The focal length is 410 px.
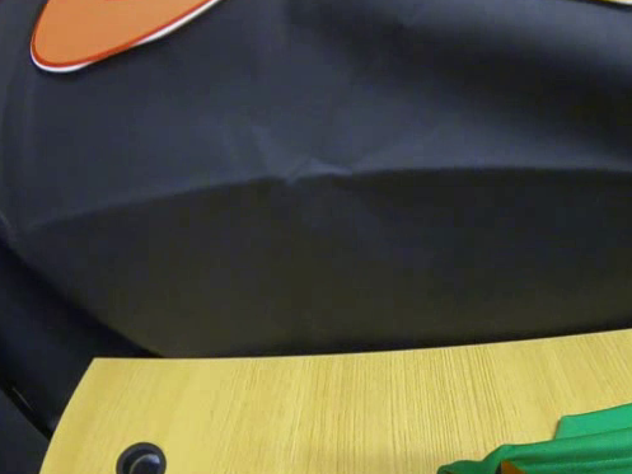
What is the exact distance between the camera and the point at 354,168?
0.284m

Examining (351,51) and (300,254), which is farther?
(300,254)

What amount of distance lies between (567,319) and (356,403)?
0.211 meters

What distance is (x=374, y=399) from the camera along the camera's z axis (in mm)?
295

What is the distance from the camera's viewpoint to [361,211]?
296mm

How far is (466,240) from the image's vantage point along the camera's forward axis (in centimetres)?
29.1

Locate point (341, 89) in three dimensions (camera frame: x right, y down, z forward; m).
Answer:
(0.008, -0.114, 0.265)

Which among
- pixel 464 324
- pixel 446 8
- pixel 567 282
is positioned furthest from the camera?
pixel 464 324

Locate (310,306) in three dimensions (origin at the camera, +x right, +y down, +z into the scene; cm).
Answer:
(-0.5, 6.5, 34.1)

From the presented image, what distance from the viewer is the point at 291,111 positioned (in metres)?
0.276

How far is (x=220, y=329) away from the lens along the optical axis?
0.365m

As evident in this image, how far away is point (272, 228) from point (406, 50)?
171 mm

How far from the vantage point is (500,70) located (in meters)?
0.235

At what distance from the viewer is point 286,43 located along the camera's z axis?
25.8 centimetres

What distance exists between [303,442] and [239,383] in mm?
98

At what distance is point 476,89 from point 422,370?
0.253m

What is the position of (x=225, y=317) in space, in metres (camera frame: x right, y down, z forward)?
(-0.085, 0.075, 0.357)

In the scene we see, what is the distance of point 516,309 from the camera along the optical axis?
312 mm

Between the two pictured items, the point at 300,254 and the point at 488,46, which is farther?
the point at 300,254

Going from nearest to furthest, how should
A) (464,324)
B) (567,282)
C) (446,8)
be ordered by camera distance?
(446,8) < (567,282) < (464,324)

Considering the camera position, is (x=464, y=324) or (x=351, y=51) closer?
(x=351, y=51)

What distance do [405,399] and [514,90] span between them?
273mm

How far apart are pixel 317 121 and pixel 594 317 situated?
0.311 meters
